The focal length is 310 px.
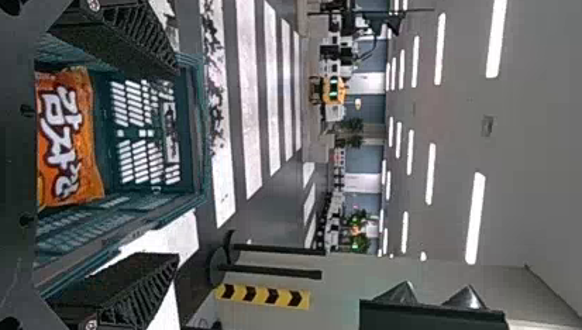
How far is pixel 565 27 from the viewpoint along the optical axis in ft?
7.71

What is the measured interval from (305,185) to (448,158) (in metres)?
3.07

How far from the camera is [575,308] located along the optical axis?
84.89 inches

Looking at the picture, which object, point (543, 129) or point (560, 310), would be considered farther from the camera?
point (543, 129)

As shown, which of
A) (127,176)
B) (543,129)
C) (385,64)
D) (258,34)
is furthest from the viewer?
(385,64)

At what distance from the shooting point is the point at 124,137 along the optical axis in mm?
465

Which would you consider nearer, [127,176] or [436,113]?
[127,176]

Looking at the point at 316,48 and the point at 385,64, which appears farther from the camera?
the point at 385,64

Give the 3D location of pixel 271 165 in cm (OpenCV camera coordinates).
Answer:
(-26.8, 1.0, 419.5)

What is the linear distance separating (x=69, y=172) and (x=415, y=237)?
7871 mm

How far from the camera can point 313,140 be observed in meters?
7.50

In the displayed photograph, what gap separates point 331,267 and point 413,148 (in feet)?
19.01

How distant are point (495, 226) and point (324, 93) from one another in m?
4.37

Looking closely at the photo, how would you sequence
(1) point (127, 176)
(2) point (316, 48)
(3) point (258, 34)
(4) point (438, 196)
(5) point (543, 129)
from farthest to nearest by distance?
1. (2) point (316, 48)
2. (4) point (438, 196)
3. (3) point (258, 34)
4. (5) point (543, 129)
5. (1) point (127, 176)

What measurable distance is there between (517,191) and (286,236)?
3.40m

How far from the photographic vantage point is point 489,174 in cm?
353.7

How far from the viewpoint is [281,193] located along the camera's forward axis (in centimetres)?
478.8

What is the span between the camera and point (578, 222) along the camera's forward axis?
2148 millimetres

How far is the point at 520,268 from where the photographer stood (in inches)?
107.03

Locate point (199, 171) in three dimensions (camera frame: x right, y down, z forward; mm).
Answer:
(-134, 9, 449)

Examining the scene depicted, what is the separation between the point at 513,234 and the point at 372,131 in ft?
32.61

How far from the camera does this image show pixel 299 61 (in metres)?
5.96

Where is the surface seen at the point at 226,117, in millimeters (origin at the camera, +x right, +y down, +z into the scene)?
(-572, -418, 2708)
